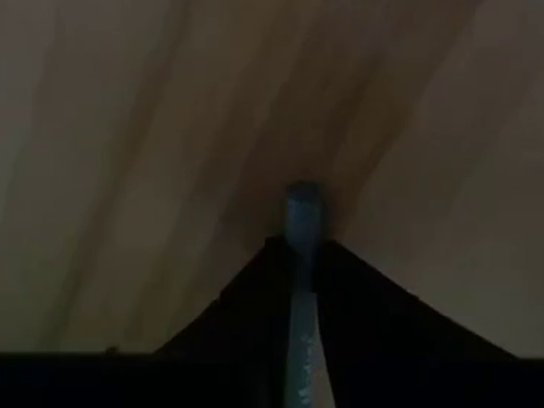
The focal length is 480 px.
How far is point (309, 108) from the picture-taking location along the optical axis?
96 millimetres

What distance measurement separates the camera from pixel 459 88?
0.311 ft

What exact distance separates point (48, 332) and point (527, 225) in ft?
0.389

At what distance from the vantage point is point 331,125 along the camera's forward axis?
3.84 inches

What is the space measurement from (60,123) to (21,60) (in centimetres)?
1.4

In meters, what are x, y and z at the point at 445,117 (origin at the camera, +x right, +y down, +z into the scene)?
(0.036, -0.018, 0.097)

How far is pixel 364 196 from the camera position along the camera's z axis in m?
0.105

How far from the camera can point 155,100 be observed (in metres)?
0.095

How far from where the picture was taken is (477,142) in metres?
0.100

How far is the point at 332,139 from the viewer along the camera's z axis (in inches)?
3.90

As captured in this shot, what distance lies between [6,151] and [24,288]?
0.116 feet

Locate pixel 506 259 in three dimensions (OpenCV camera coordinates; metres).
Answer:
(0.056, 0.013, 0.113)

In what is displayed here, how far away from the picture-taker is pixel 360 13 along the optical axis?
0.088 meters

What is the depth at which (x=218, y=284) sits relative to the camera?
0.375 feet

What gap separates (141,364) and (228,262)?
0.077 meters

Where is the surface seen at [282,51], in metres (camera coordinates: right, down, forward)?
(0.002, -0.030, 0.091)
